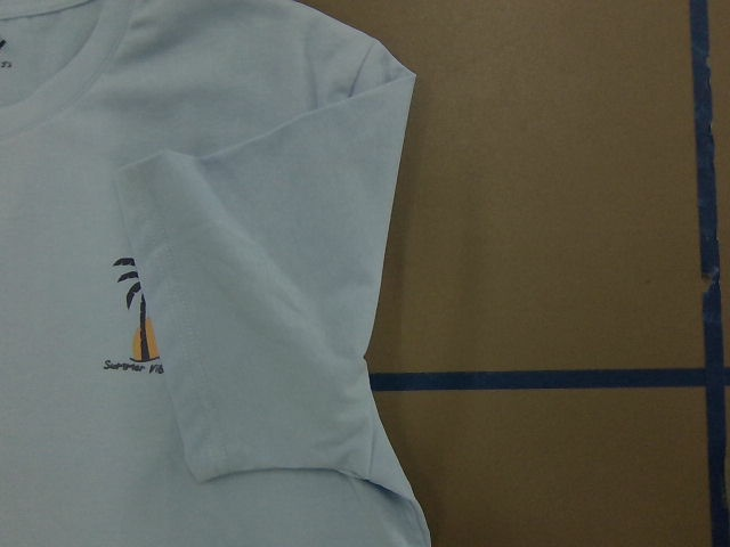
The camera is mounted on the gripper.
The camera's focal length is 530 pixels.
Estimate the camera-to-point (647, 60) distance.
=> Maybe 292 mm.
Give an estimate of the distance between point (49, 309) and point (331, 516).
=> Approximately 194 mm.
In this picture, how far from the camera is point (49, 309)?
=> 296 mm from the camera.
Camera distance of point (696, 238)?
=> I'd estimate 286 mm.
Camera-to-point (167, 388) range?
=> Its depth is about 289 mm.
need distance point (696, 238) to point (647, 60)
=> 102 mm
